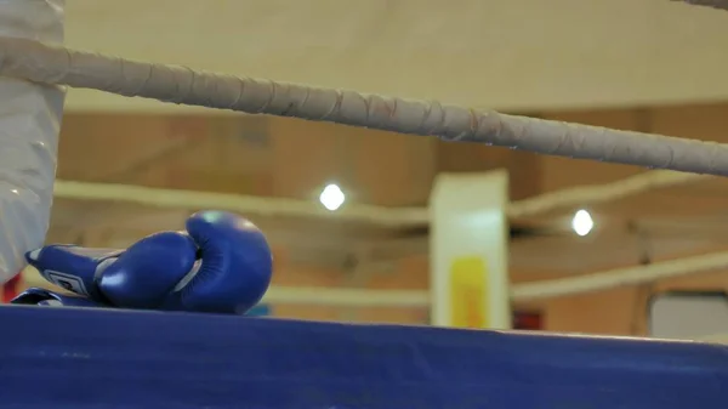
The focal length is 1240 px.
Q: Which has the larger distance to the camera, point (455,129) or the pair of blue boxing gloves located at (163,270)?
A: I think point (455,129).
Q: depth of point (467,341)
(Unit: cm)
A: Estimated at 148.2 centimeters.
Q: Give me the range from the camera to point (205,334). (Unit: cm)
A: It's roughly 140.7 centimeters from the lens.
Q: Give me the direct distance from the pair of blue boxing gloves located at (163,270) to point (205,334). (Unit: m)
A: About 0.101 meters, straight-line.
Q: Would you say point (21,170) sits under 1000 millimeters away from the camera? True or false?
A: false
